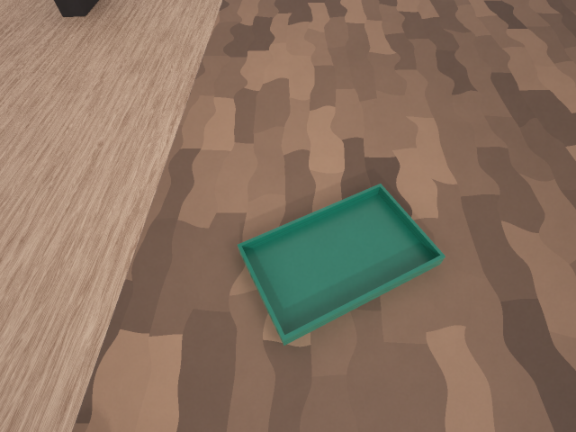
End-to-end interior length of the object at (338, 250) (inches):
5.0
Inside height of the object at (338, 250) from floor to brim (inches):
0.4
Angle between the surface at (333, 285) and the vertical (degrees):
90
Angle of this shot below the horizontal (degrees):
54
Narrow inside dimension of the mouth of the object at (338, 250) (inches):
3.0
